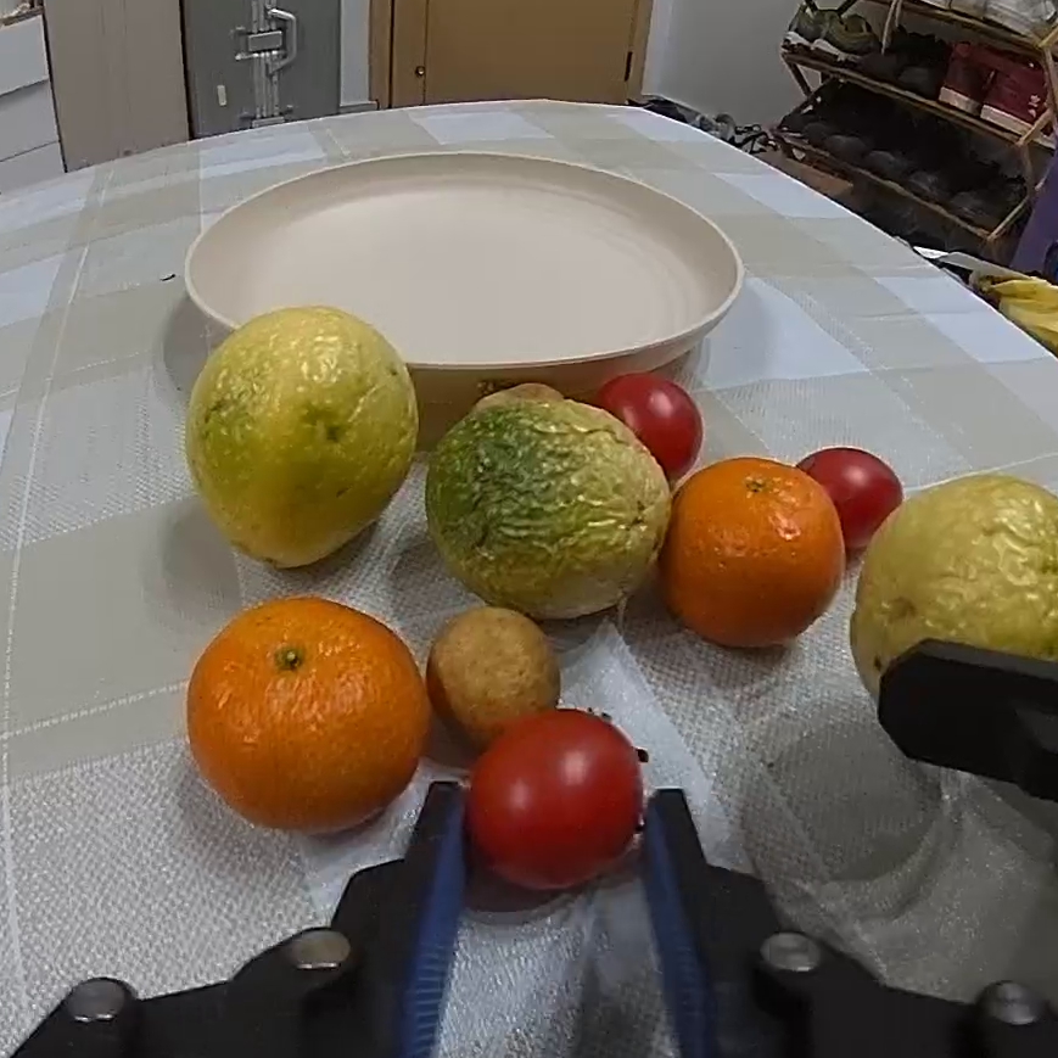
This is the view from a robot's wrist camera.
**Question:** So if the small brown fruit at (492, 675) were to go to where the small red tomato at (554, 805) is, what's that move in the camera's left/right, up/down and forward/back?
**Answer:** 1.1 centimeters to the right, 1.8 centimeters down, 2.0 centimeters back.

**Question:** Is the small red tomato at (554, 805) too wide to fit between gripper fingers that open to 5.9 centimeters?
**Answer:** No.

